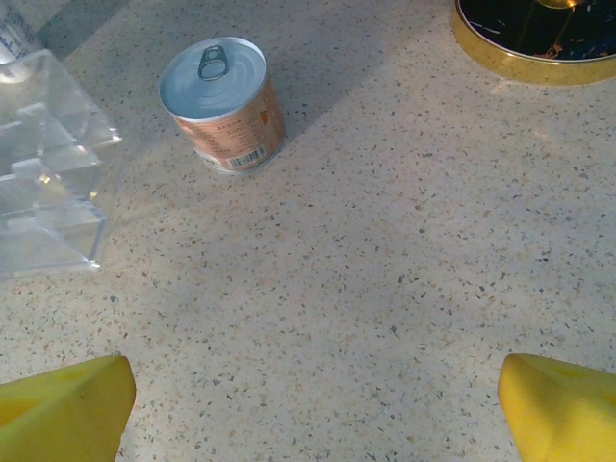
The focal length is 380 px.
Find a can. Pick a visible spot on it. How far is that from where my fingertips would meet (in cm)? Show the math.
Where the fingertips would meet: at (315, 374), depth ~ 9.3 cm
Can: at (217, 90), depth ~ 24.6 cm
Ahead = object depth - fingertip depth = 24.6 - 9.3 = 15.3 cm
Right of the fingertips ~ -6.2 cm
Down from the fingertips ~ -12.9 cm
Total distance = sqrt(ahead**2 + right**2 + down**2) = sqrt(15.3**2 + (-6.2)**2 + (-12.9)**2) = 21.0 cm
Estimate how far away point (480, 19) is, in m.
0.296
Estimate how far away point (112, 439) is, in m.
0.085
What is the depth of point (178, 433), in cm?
21.5
